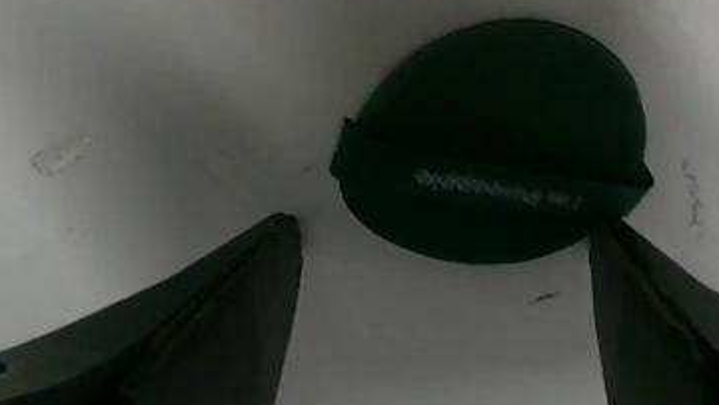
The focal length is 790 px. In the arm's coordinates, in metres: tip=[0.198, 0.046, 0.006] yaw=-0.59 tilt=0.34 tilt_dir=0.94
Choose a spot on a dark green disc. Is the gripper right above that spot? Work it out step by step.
Dark green disc: at (500, 142)
Going straight down, the gripper lands at: (442, 230)
Error right in the picture ≈ 0.011 m
Error up in the picture ≈ 0.025 m
Picture right, in the arm's axes = (cos(yaw), sin(yaw)) = (cos(-0.59), sin(-0.59)) = (0.831, -0.556)
Picture up, in the arm's axes = (-sin(yaw), cos(yaw)) = (0.556, 0.831)
Move = error right × picture right + error up × picture up = 0.011 × (0.831, -0.556) + 0.025 × (0.556, 0.831) = (0.023, 0.015) m
Goal = tip + move = (0.198, 0.046) + (0.023, 0.015) = (0.221, 0.061) m
Length of the move = √(0.023² + 0.015²) = 0.027 m
Lined up (within 0.02 m)? 0.027 ≥ 0.02, so no
